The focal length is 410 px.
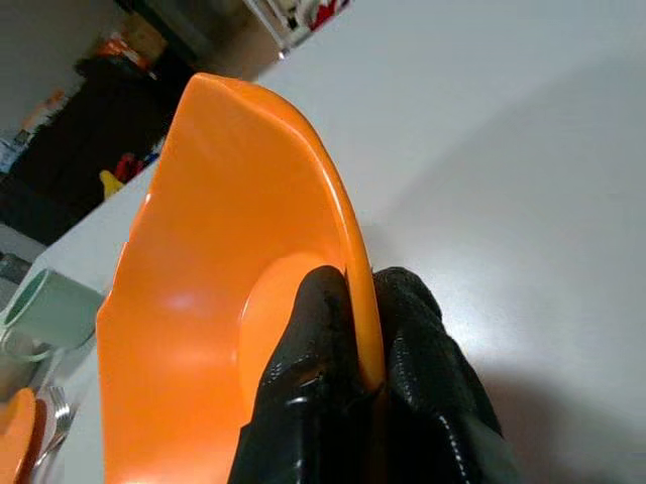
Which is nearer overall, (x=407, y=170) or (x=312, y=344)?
(x=312, y=344)

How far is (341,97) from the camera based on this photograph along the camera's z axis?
402 millimetres

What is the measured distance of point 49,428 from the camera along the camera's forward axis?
41.8 centimetres

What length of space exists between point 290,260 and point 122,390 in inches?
4.20

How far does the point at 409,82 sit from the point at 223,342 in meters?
0.255

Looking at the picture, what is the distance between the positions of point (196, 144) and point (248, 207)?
0.029 m

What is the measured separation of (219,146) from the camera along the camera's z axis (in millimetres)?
140

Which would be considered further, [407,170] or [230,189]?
[407,170]

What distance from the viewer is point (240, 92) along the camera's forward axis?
0.104 m

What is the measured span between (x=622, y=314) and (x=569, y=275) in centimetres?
2.4

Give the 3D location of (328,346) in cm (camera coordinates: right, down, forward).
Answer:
(0.1, 1.6, 6.2)

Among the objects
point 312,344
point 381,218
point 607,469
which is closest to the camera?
point 312,344

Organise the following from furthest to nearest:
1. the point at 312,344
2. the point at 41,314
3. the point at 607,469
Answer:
1. the point at 41,314
2. the point at 607,469
3. the point at 312,344

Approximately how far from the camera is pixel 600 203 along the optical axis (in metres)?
0.177

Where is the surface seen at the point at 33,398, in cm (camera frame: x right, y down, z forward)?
(-33.1, 18.3, 46.9)

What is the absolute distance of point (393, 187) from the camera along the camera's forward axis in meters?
0.274

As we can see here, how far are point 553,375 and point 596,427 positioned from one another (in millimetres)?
20

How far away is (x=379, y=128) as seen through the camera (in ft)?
1.068

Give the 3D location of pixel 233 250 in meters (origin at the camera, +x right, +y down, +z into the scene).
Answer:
(-0.039, 0.005, 0.180)

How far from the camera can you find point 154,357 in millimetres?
195

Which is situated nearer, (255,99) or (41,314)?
(255,99)

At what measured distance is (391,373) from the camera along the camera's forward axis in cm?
6.3

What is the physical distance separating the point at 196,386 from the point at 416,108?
24.1cm
